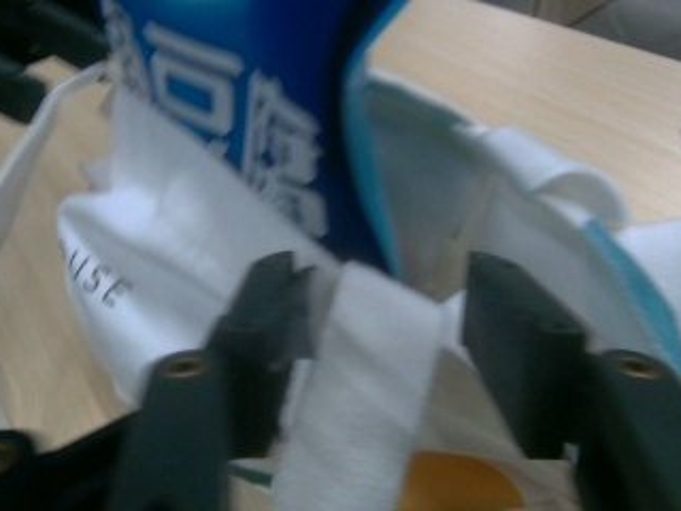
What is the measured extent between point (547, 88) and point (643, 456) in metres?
0.387

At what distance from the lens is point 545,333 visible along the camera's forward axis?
72 mm

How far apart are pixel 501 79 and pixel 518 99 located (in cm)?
3.1

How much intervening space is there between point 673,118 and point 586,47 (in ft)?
0.371

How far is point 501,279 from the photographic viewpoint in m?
0.089

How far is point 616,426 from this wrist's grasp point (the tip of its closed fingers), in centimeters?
6.2

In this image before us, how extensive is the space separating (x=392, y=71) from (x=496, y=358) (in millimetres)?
375

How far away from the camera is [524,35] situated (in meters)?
0.435

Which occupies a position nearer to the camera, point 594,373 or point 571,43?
point 594,373

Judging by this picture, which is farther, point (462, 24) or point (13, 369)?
point (462, 24)

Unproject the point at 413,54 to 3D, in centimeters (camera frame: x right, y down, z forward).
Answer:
(6.8, -18.7, 43.0)

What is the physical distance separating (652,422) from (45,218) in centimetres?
36.6

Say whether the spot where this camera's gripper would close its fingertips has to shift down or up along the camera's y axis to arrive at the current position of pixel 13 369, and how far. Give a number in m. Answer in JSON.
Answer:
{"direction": "down", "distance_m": 0.055}

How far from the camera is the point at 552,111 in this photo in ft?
1.169

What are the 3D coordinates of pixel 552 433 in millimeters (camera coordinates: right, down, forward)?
(35, 29, 76)

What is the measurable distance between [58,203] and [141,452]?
343 mm

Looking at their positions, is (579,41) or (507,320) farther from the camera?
(579,41)

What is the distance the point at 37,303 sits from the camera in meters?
0.275

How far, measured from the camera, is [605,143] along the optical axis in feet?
1.078

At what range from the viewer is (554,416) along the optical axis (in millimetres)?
75

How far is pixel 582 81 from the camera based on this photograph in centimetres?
37.9

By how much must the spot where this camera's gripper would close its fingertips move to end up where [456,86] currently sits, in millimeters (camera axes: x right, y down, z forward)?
(90, -149, 277)

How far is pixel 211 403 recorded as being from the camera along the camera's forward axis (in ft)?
0.192

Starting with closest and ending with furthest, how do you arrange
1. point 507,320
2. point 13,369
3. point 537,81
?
1. point 507,320
2. point 13,369
3. point 537,81

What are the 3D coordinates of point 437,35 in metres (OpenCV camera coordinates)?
(0.094, -0.215, 0.450)

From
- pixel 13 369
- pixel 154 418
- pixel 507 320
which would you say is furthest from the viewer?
pixel 13 369

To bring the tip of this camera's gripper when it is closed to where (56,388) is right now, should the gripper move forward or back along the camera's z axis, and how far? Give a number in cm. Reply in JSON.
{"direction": "forward", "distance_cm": 12.6}
